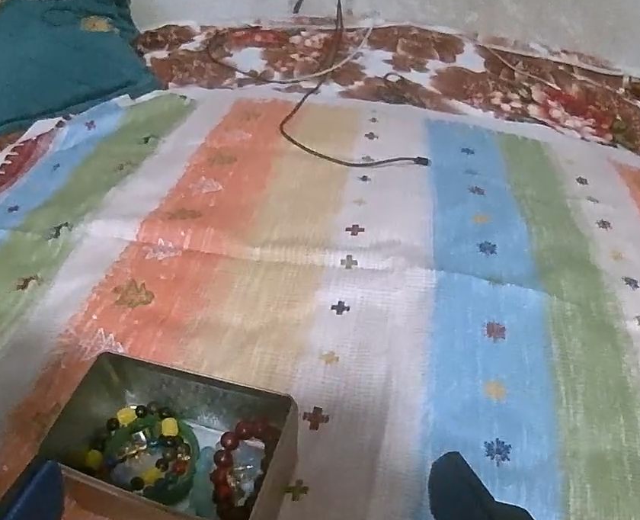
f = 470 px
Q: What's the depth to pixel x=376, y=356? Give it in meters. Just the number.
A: 0.370
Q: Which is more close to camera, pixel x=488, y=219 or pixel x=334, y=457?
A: pixel x=334, y=457
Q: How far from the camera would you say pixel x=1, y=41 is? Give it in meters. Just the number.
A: 0.848
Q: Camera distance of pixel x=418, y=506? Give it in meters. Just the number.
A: 0.270
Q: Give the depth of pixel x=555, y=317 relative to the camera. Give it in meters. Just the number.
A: 0.407
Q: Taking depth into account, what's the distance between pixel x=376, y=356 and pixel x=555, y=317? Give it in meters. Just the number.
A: 0.187
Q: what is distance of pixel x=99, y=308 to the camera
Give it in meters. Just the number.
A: 0.398
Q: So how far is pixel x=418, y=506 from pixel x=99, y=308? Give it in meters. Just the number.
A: 0.322
